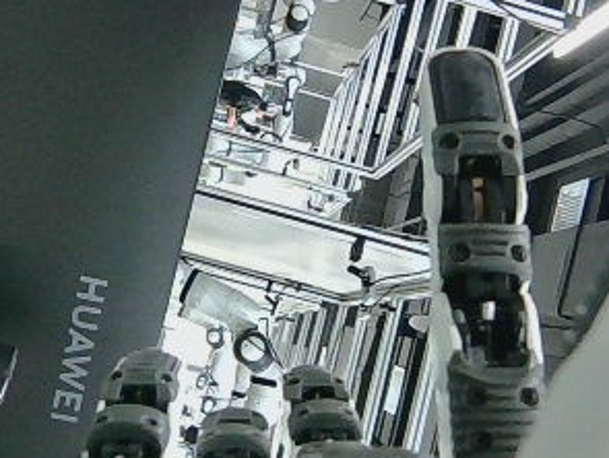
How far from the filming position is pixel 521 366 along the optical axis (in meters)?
0.18

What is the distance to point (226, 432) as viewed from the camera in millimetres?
204

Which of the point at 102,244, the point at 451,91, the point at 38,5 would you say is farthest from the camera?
the point at 102,244

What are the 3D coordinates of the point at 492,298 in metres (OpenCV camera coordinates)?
(0.036, 0.013, 0.189)

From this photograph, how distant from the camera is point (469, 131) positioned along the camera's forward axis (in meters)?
0.20

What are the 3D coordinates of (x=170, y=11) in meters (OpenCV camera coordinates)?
(-0.080, -0.131, 0.570)

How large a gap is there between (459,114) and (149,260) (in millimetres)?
430

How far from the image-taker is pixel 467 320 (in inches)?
7.42

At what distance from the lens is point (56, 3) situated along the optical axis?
0.57 m

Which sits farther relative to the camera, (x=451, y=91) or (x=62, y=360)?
(x=62, y=360)

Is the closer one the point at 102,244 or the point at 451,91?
the point at 451,91

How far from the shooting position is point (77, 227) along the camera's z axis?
0.60m

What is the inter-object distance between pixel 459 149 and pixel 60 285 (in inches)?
18.12

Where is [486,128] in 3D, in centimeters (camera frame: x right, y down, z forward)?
(3.8, -2.1, 20.3)

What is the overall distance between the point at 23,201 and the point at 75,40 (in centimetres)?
10.8

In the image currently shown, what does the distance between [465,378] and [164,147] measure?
1.417ft

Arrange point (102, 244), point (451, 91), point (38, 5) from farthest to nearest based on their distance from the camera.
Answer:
point (102, 244), point (38, 5), point (451, 91)

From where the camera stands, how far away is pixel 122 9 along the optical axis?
56.9 cm

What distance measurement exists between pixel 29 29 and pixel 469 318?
45.4 centimetres

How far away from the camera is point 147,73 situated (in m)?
0.58

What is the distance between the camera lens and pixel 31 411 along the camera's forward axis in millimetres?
642

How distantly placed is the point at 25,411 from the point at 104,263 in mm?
122
